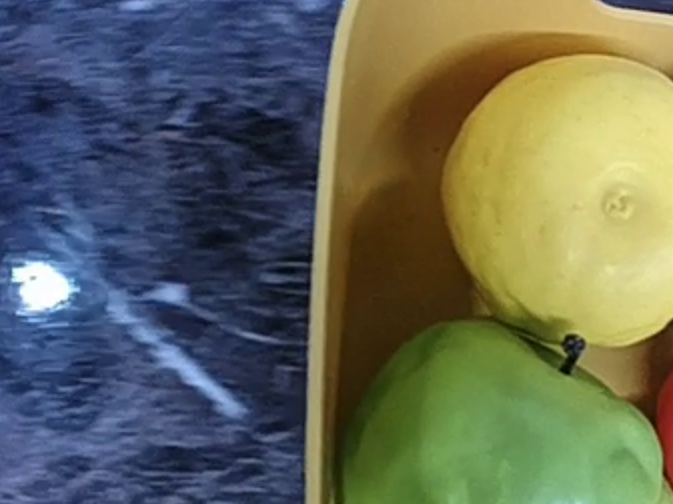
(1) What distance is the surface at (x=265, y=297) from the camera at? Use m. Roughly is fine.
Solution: About 0.19 meters.
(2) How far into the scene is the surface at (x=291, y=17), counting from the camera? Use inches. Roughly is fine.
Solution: About 8 inches.
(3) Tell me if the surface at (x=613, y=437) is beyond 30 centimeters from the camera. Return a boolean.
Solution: False
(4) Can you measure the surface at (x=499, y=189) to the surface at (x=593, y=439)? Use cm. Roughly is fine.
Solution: About 5 centimeters.
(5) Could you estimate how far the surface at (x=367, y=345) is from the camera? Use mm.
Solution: About 162 millimeters.
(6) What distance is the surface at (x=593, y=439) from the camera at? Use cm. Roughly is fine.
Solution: About 13 centimeters.
